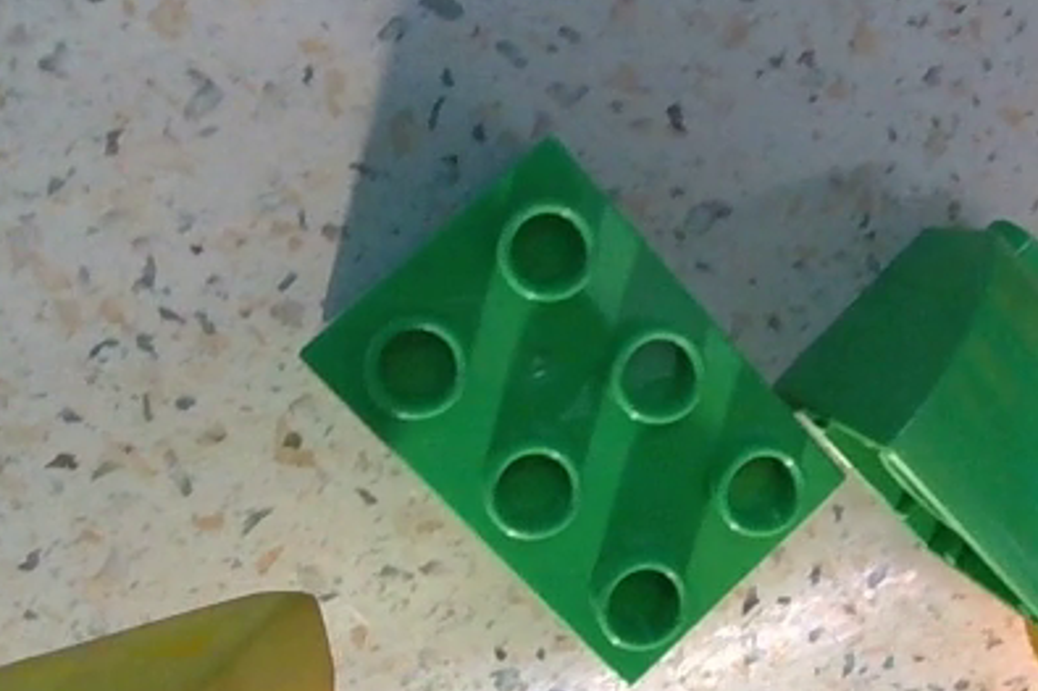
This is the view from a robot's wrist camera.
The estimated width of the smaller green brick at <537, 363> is 3.1 centimeters.
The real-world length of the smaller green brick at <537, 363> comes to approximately 4.6 centimeters.
